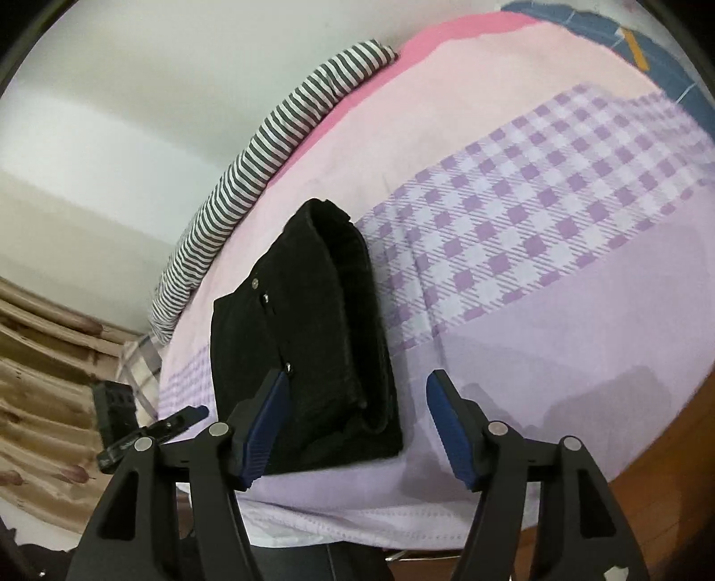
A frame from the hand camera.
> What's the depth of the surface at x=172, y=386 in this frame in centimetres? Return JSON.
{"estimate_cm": 58.2}
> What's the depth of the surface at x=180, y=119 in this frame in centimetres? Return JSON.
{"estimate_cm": 42.4}
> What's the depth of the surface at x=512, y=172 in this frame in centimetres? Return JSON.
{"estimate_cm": 13.9}
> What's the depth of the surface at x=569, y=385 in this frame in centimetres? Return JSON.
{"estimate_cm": 8.9}
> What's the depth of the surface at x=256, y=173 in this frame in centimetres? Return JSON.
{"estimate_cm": 45.2}
